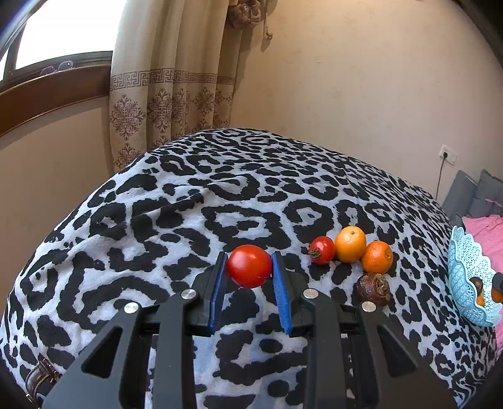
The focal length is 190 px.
Operator: Which side of centre would the orange at (350, 242) appear on in a copy of this photo wrongly mirrored left-to-right once, left or right?
[A] left [B] right
Robot: [A] left
Operator: Would the orange at (350, 242) need a longer hook than the tomato at (248, 264) to pull it in to the camera?
[A] no [B] yes
Robot: [B] yes
Operator: If the tomato at (248, 264) and the orange at (350, 242) were packed into a tray keeping their left-to-right order from the photo, which end would the tomato at (248, 264) go in, right or left?
[A] right [B] left
Robot: [B] left
